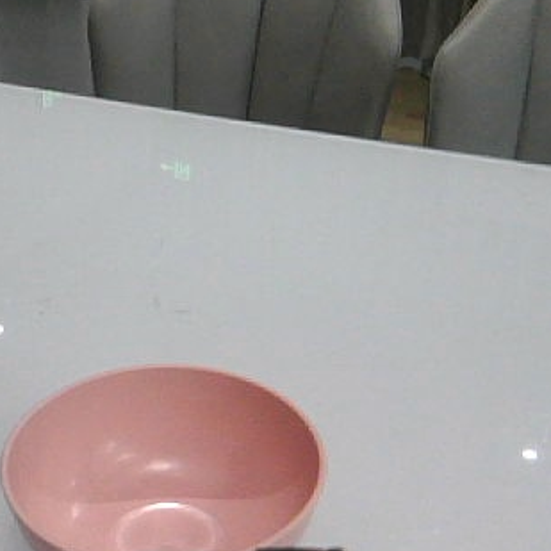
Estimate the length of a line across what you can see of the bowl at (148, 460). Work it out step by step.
True span ≈ 12.9 cm
Edge pixels: (2, 482), (321, 482)
Span in the image = 321 - 2 = 319 px
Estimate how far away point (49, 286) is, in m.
0.606
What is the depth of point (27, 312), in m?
0.575
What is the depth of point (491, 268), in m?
0.642
